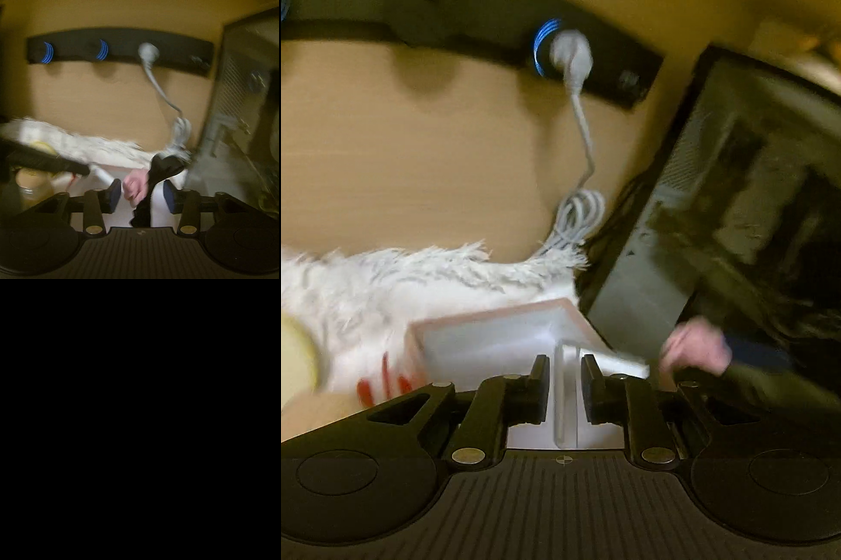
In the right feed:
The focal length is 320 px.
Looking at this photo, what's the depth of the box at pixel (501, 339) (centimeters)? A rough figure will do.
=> 37 centimeters
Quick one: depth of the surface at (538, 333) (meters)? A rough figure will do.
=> 0.41 meters
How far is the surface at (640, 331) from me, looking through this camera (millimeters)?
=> 387 millimeters
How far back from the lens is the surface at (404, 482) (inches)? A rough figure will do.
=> 2 inches
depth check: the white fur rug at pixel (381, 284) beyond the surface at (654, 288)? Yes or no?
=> No
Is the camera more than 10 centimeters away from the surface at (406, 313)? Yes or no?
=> Yes
